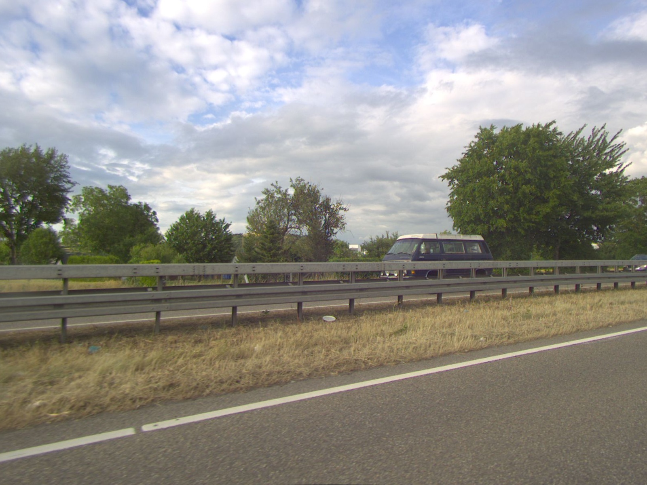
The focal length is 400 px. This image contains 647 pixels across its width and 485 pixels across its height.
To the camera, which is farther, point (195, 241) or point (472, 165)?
point (195, 241)

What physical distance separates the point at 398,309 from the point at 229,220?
41.3 metres

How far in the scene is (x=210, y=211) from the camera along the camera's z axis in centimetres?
4712

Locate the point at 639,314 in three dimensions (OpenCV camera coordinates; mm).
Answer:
(7113, 1560, 8716)

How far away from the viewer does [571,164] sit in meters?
32.3

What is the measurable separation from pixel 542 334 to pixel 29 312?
796 cm

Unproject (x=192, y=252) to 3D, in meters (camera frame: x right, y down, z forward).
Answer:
(-13.98, 1.08, 43.14)

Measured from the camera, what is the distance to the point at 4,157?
47743 mm

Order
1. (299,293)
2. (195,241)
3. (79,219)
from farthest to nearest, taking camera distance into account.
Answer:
(79,219)
(195,241)
(299,293)

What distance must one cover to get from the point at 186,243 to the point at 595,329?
40532mm

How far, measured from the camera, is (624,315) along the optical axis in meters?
8.37

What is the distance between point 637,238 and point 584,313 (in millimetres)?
45739

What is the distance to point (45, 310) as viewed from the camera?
577cm

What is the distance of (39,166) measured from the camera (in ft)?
156

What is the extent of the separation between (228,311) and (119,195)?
6245 centimetres

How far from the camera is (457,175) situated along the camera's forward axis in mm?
32522

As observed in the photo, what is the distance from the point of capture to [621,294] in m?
10.9

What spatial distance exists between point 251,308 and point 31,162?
5369 centimetres

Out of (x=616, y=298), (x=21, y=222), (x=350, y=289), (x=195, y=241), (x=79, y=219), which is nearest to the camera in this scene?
(x=350, y=289)

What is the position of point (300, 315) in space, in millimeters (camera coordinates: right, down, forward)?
(-457, 1433, 8113)

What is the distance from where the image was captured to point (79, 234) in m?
60.4

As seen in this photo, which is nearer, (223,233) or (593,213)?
(593,213)

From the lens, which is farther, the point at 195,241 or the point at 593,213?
the point at 195,241
